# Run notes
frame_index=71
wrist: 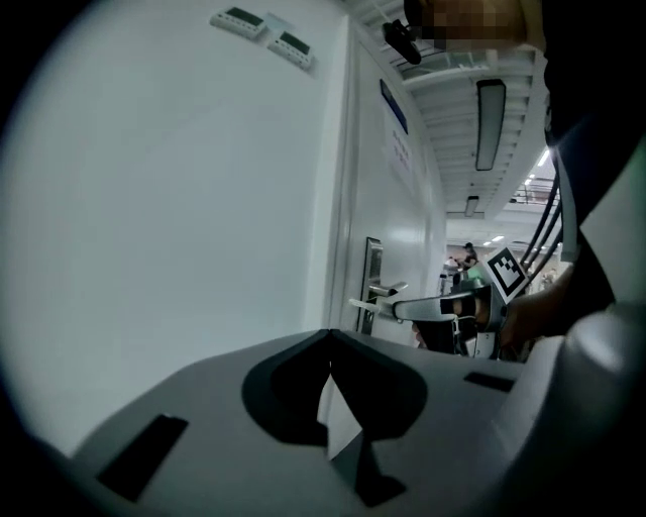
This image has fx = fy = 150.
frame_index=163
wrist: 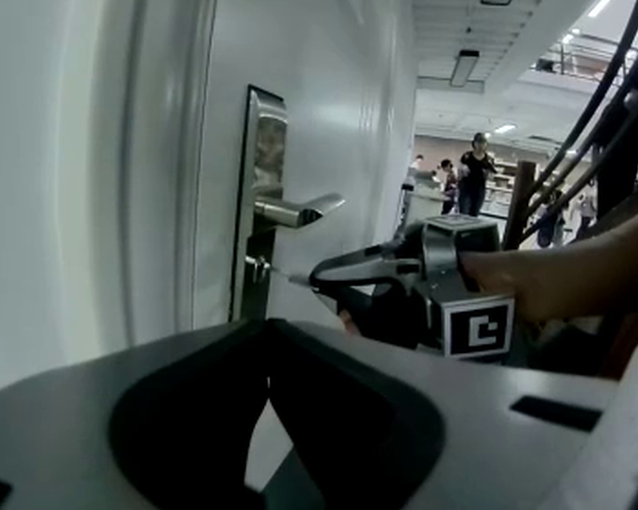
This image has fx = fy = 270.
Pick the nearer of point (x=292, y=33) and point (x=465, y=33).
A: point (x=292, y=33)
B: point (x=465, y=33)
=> A
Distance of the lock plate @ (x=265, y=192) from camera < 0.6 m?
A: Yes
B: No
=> A
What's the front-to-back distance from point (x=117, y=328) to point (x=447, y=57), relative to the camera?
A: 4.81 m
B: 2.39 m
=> B
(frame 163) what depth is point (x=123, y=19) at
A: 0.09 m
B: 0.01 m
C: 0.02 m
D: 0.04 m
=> A
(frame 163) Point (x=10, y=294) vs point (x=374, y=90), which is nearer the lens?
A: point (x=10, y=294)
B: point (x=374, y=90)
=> A
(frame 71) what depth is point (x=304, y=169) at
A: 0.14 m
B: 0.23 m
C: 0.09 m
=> B
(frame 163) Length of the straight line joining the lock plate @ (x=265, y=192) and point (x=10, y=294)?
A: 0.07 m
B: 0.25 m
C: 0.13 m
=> B
